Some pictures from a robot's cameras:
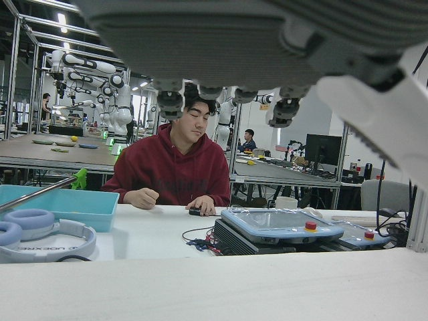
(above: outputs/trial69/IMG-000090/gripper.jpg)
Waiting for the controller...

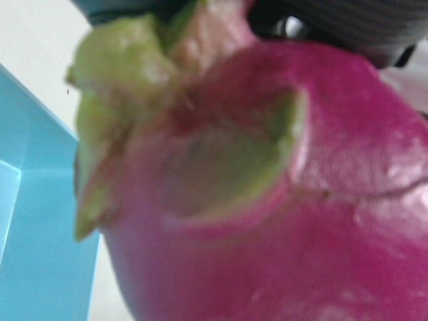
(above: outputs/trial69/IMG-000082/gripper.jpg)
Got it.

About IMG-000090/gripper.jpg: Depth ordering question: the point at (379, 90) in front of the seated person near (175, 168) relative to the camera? yes
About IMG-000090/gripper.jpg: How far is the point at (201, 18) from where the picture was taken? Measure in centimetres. 7 centimetres
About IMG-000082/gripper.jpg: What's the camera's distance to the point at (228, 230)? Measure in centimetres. 7 centimetres
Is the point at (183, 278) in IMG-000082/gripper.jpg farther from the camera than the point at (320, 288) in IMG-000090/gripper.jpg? no
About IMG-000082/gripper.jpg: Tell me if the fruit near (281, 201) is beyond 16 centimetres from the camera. no
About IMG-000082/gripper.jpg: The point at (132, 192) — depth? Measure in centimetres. 7 centimetres
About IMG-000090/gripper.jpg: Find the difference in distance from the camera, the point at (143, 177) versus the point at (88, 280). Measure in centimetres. 83 centimetres
